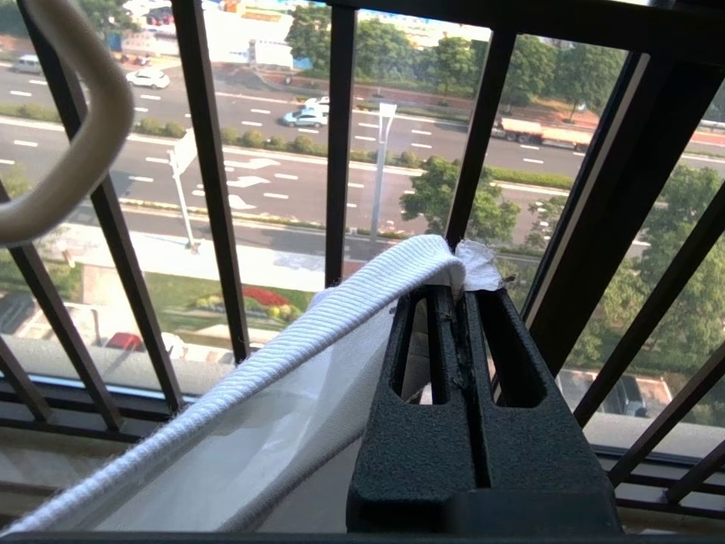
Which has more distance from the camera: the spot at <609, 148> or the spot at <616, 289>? the spot at <616, 289>
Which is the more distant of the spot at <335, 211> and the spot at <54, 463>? the spot at <54, 463>
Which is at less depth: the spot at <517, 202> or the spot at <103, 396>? the spot at <517, 202>
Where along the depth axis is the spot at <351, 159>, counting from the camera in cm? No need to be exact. about 44 cm
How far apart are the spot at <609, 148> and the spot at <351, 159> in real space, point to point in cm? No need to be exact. about 23 cm
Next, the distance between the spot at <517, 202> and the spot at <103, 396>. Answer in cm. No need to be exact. about 62 cm
